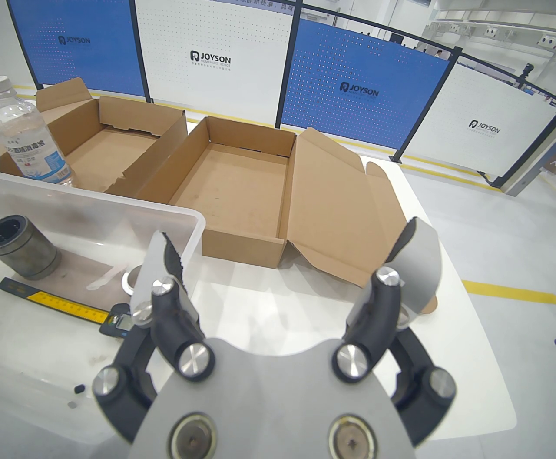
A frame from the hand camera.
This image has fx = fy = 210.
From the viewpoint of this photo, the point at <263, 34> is 70.3 in away.
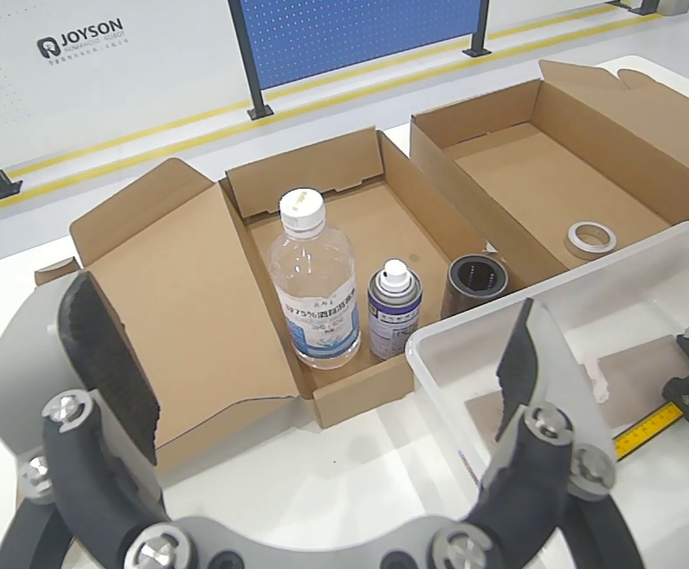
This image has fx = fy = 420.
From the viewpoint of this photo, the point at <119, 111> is 83.3 in away.
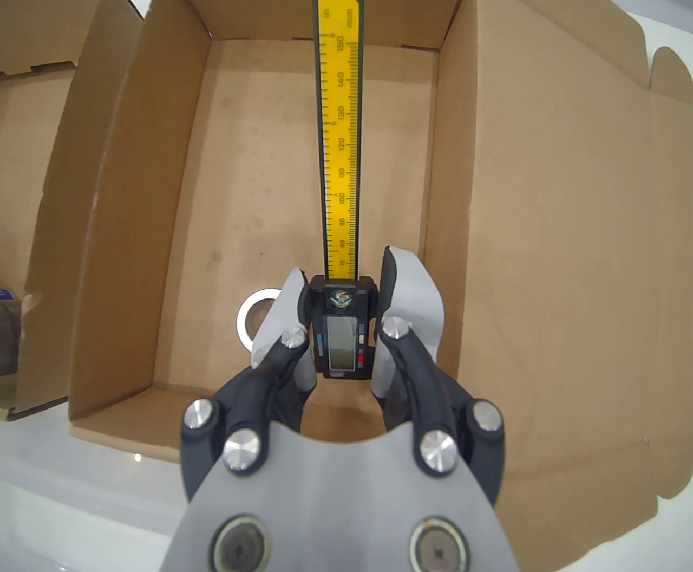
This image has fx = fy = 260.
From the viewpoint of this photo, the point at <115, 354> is 6.4 in away.
